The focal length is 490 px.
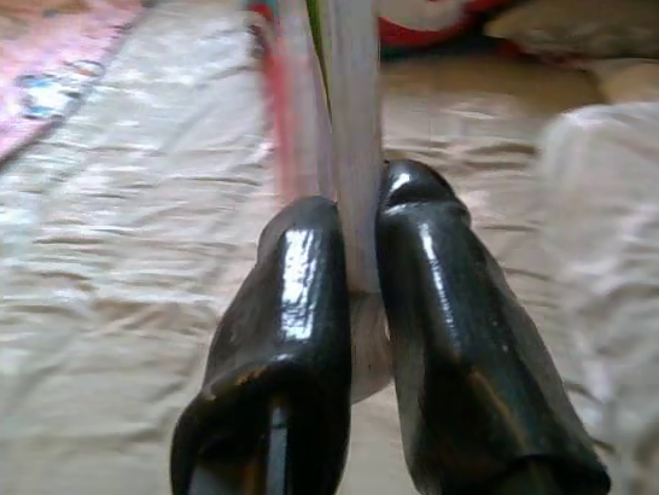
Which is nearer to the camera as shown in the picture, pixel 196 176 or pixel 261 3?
pixel 196 176

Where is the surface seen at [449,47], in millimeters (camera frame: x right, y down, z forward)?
(228, -381, 912)

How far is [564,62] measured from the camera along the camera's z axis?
87.0 cm

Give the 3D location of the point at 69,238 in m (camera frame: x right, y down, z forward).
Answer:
(-0.333, -0.012, 0.634)

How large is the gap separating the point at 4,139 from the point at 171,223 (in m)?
0.352

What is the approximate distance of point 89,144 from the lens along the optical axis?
788mm

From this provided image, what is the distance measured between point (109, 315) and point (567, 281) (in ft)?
1.611

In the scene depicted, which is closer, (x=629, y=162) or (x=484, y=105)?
(x=629, y=162)

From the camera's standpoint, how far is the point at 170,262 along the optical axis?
594 millimetres

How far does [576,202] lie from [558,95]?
0.374m

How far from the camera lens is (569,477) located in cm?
6.5

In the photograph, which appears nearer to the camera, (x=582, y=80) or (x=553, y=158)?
(x=553, y=158)

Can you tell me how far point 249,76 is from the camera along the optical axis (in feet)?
3.011

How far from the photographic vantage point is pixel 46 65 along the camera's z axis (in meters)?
0.948

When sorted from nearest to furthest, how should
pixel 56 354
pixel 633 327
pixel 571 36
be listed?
pixel 633 327, pixel 56 354, pixel 571 36

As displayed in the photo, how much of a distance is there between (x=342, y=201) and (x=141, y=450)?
1.407 ft

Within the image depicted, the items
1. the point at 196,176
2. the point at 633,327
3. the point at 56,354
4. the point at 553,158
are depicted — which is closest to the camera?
the point at 633,327

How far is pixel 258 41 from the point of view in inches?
36.39

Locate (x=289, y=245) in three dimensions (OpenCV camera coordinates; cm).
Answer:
(-0.6, 0.0, 7.0)

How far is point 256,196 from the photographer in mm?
681

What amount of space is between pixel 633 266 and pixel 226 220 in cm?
46.9

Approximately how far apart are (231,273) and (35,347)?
0.694 feet

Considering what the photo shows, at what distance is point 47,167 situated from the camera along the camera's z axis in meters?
0.747
